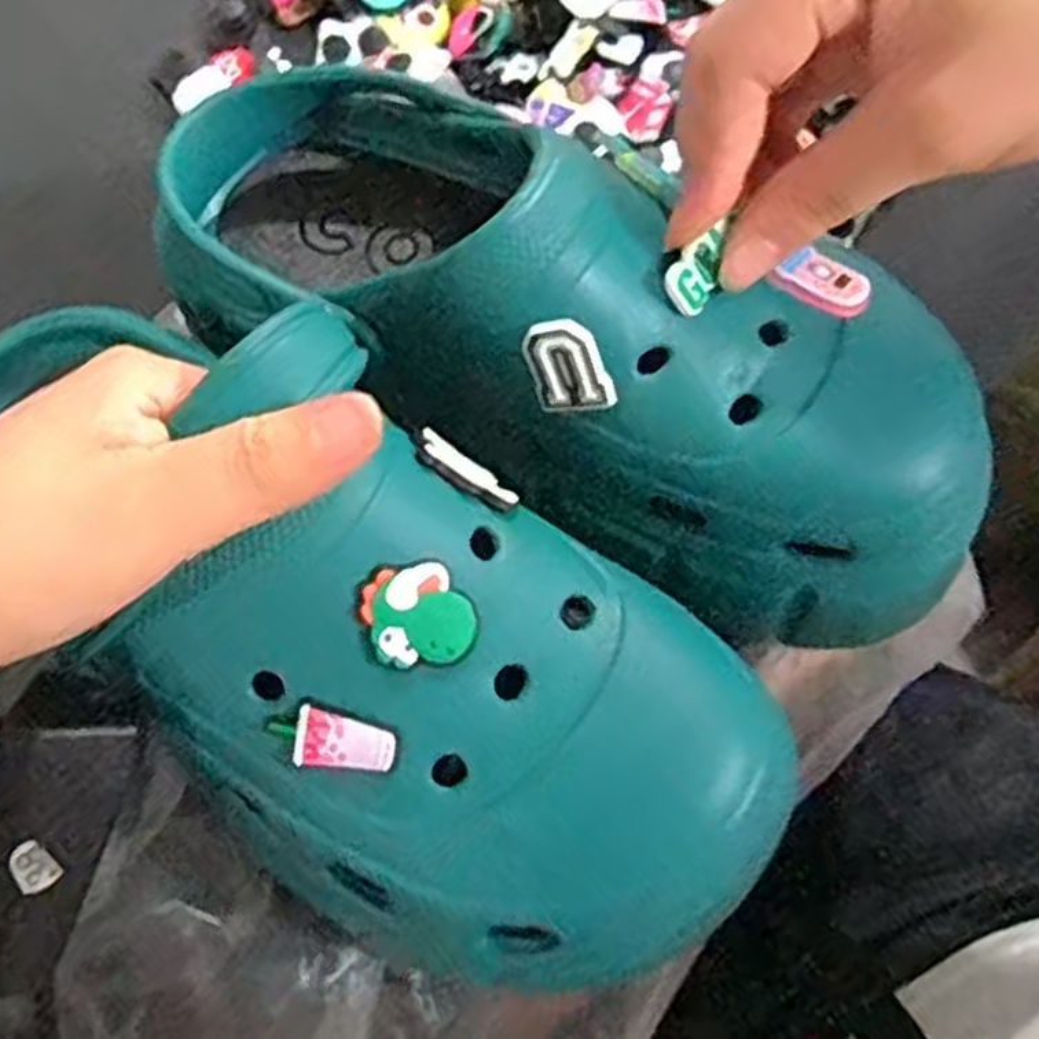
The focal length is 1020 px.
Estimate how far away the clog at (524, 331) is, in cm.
28.5
